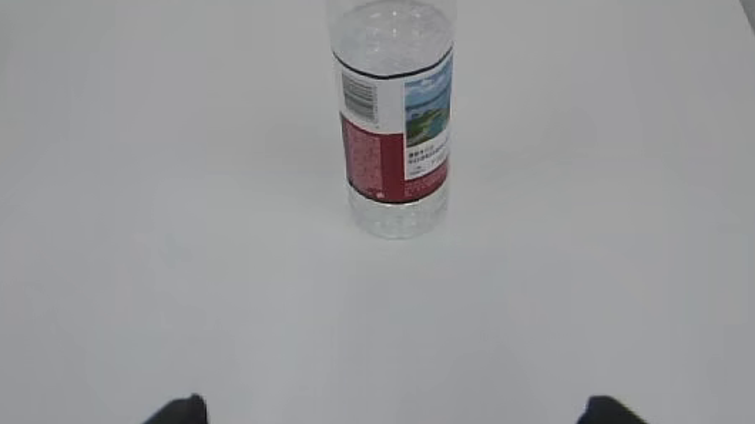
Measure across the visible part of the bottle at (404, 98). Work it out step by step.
Real span: about 5.8 cm
Edge pixels: (339, 98), (452, 98)
Span in the image = 452 - 339 = 113 px
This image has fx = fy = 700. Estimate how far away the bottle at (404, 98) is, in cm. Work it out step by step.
Depth = focal length * real span / span in the image = 700 * 5.8 / 113 = 35.9 cm
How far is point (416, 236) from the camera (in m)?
0.432
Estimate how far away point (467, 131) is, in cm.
48.9
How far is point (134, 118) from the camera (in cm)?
50.0
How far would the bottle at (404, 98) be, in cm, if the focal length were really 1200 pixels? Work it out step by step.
Depth = focal length * real span / span in the image = 1200 * 5.8 / 113 = 61.6 cm
